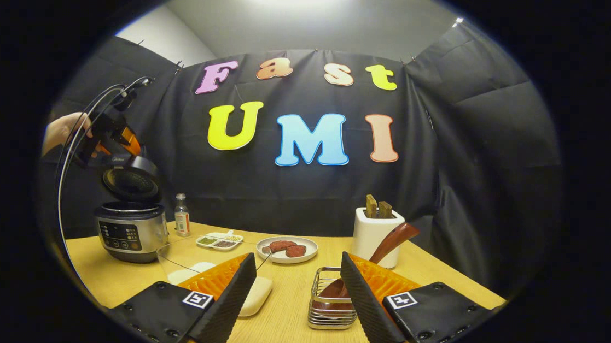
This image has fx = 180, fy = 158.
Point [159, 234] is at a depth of 32.2 cm.
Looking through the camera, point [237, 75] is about 90.1 cm away.
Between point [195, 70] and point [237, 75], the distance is 41.1 cm.
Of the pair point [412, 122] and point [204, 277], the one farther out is point [412, 122].
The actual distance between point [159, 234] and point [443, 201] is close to 116.4 cm.
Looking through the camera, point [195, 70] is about 89.3 cm away.
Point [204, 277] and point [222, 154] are 85.3 cm apart.
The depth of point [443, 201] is 67.9 cm.
